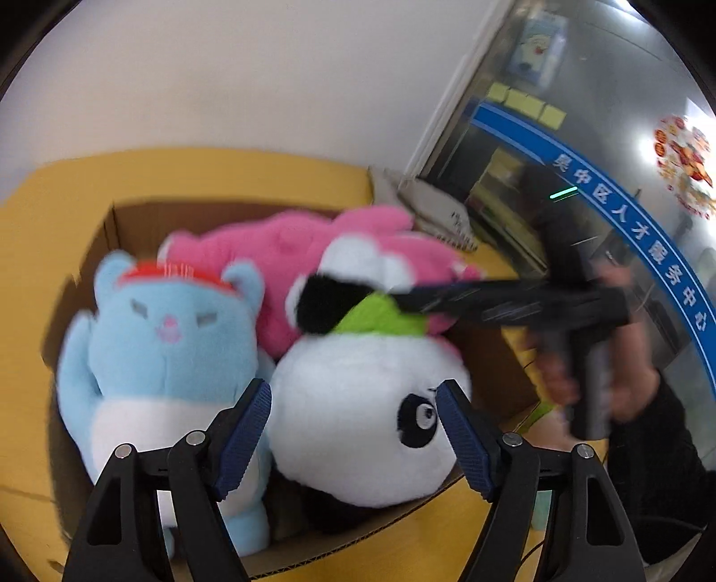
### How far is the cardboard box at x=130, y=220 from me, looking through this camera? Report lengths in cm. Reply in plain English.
The cardboard box at x=130, y=220 appears at a camera distance of 25.2 cm.

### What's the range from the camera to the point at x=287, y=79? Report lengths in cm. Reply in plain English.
Measured from the camera, the point at x=287, y=79 is 55.4 cm away.

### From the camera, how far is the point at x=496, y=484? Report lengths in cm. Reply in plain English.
The point at x=496, y=484 lies at roughly 6.0 cm from the camera.

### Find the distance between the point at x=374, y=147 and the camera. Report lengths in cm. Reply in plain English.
Along the camera's viewing axis, the point at x=374, y=147 is 85.3 cm out.

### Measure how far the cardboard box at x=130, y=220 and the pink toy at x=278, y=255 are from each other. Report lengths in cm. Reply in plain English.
The cardboard box at x=130, y=220 and the pink toy at x=278, y=255 are 22.8 cm apart.

